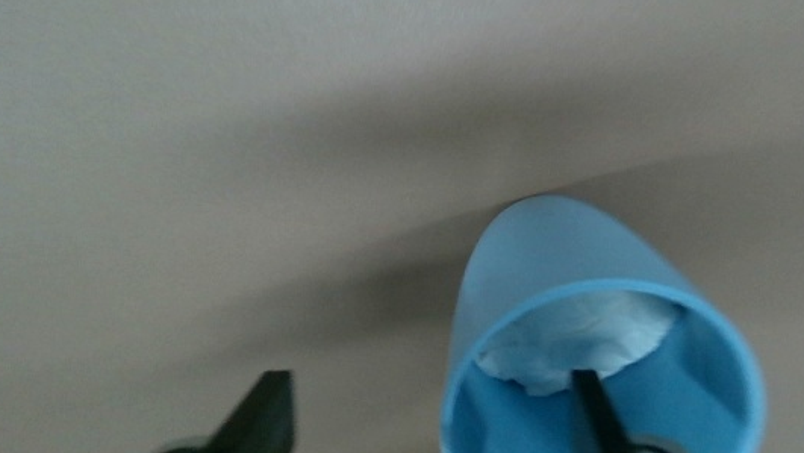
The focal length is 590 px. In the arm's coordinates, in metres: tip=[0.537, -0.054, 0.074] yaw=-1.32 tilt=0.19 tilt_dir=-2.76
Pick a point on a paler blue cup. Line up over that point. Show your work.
Paler blue cup: at (694, 394)
Where the gripper would land: (437, 271)
Gap right in the picture: about 0.080 m
Gap up in the picture: about -0.011 m
Picture right, in the arm's axes = (cos(yaw), sin(yaw)) = (cos(-1.32), sin(-1.32)) = (0.248, -0.969)
Picture up, in the arm's axes = (-sin(yaw), cos(yaw)) = (0.969, 0.248)
Move = gap right * picture right + gap up * picture up = 0.080 * (0.248, -0.969) + (-0.011) * (0.969, 0.248) = (0.009, -0.080) m
Goal = tip + move = (0.537, -0.054) + (0.009, -0.080) = (0.546, -0.134) m
Length of the move = sqrt(0.009^2 + (-0.080)^2) = 0.081 m
Already lined up (within 0.02 m)? 0.081 >= 0.02, so no
